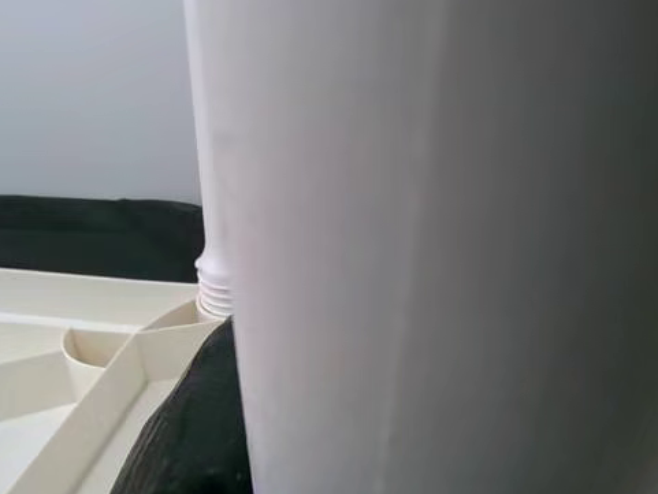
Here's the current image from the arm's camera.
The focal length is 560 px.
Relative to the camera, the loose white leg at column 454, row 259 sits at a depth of 47 mm.
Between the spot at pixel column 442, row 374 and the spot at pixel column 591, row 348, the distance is 14 mm.
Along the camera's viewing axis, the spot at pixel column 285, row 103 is 49 mm out.
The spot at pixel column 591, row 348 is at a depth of 50 mm.
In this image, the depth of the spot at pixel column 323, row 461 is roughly 60 mm.
